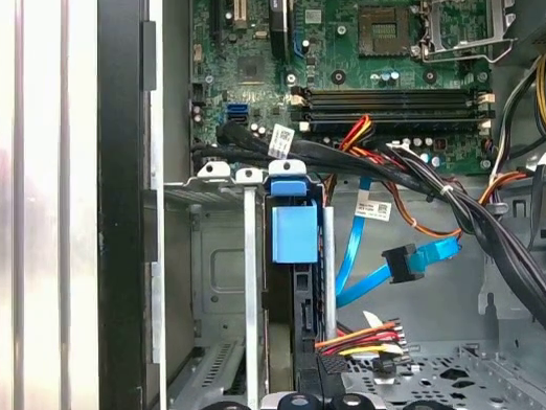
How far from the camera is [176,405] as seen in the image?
0.781ft

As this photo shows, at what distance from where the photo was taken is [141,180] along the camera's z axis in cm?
18.2

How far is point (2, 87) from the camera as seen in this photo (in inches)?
14.50

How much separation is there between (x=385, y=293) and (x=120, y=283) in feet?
0.775

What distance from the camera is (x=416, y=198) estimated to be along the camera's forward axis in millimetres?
343

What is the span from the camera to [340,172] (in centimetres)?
27.3

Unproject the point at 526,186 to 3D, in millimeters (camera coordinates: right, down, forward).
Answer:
(178, -13, 281)

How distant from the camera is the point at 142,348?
0.179 metres

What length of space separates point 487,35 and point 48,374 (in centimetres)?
45.8

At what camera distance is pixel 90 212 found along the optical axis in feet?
1.185

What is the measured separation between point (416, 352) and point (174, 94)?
0.278 metres

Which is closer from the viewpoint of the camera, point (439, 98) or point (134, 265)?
point (134, 265)

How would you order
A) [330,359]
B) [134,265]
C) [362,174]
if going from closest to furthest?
[330,359]
[134,265]
[362,174]

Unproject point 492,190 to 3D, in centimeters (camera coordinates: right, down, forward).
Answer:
(16.7, -1.1, 30.8)

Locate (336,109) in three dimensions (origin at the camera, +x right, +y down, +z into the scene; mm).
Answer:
(51, -76, 332)

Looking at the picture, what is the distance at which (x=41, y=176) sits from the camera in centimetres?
36.4

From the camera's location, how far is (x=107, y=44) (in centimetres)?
18.3

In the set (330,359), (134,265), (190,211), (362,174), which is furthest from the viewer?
(190,211)

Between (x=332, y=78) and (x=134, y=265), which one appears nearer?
(x=134, y=265)

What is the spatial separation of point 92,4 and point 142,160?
0.865ft

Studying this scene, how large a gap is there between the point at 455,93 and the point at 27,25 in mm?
369

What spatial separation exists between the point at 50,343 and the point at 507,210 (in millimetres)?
384

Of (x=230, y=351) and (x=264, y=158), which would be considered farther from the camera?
(x=230, y=351)
